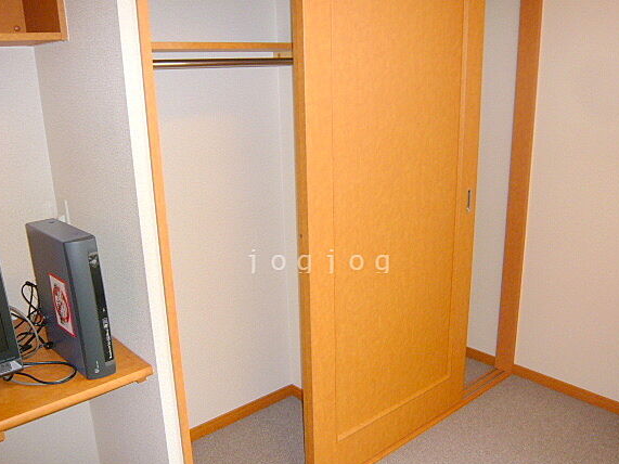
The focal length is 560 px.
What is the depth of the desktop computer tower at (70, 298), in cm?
150.3
